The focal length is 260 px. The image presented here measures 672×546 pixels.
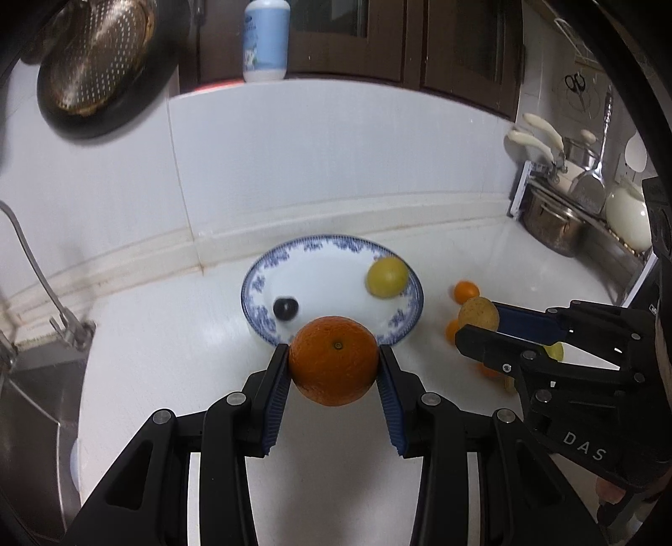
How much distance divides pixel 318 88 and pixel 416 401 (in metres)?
0.351

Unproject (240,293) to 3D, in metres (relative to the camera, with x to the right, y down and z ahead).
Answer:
(-0.109, 0.010, 0.291)

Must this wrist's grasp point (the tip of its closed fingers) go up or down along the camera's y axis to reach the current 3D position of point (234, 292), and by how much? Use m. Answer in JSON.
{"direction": "up", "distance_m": 0.025}

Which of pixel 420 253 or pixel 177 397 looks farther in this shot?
pixel 420 253

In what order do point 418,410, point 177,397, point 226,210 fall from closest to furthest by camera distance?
1. point 418,410
2. point 177,397
3. point 226,210

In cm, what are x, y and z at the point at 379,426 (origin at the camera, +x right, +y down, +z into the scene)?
(3.9, 12.1, 19.5)

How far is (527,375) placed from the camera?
0.082 meters

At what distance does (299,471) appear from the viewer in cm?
16.3

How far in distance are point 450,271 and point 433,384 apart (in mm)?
197

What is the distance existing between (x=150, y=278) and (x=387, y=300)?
0.345 metres

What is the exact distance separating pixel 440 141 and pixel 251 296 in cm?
39.9

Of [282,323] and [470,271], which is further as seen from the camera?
[470,271]

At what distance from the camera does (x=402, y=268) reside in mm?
289

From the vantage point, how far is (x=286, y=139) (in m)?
0.297

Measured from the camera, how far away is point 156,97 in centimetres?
18.7

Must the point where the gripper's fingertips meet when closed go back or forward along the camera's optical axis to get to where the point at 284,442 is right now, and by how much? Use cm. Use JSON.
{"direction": "forward", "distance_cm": 5.1}

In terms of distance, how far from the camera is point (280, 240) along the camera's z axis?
0.379 meters

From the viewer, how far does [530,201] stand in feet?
1.551

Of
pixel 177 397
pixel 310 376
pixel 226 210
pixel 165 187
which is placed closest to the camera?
pixel 310 376

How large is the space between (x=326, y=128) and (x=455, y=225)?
1.072 feet

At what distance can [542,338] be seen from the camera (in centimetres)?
11.3

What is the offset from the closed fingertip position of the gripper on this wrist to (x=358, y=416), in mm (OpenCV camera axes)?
(23, 79, 72)

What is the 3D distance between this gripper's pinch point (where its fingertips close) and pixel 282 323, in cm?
14.9

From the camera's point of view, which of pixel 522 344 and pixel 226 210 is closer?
pixel 522 344

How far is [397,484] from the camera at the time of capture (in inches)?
6.07

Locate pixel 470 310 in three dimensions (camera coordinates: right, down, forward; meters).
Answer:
(0.079, 0.014, 0.133)
